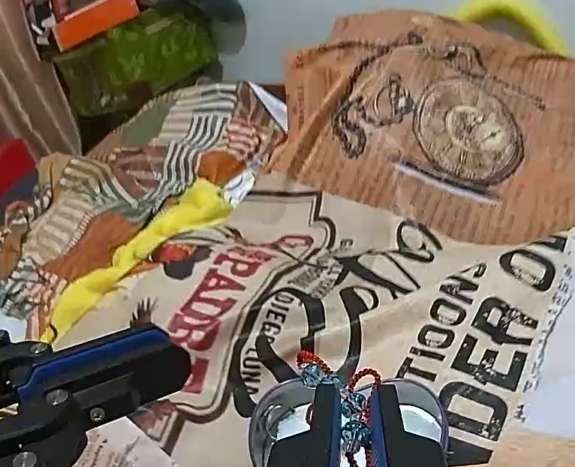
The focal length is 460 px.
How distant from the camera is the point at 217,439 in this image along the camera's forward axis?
263 millimetres

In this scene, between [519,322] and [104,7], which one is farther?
[104,7]

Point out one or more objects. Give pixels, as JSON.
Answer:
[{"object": "dish", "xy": [279, 417]}]

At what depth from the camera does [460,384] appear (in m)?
0.24

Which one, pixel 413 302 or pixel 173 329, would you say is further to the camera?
pixel 173 329

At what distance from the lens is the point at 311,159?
499mm

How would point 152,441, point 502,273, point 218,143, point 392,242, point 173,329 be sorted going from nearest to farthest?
point 152,441 → point 502,273 → point 173,329 → point 392,242 → point 218,143

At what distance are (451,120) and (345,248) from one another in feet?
0.61

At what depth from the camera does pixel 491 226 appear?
16.58 inches

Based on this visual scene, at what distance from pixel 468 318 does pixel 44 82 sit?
1768 mm

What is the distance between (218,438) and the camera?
0.26 meters

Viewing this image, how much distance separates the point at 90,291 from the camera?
440 millimetres

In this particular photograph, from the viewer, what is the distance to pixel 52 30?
134.3 cm

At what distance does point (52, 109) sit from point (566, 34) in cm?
174.4

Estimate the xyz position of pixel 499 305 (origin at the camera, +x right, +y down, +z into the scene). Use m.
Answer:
(0.133, 0.044, 0.267)

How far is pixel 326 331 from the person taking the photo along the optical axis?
282mm

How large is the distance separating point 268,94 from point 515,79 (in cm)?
52.0

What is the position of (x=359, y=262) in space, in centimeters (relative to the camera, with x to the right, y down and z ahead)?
(5.8, 2.3, 37.3)
